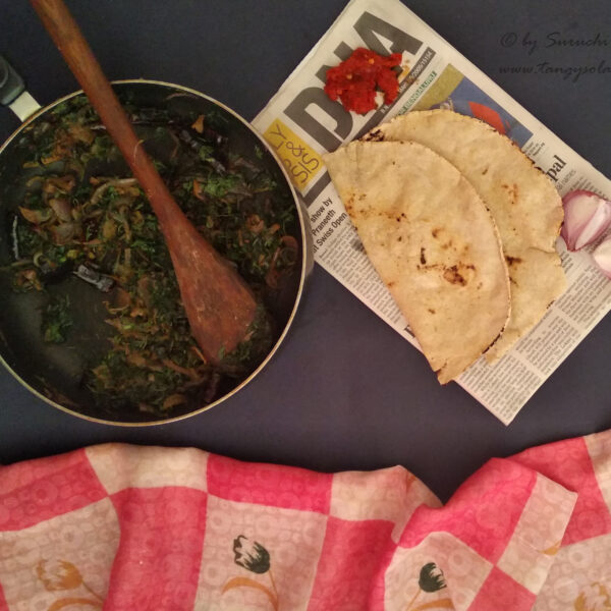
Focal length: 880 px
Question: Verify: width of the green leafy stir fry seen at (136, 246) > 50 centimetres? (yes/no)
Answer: No

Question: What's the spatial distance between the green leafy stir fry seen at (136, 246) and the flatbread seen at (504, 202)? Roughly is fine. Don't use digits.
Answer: Twenty-five centimetres

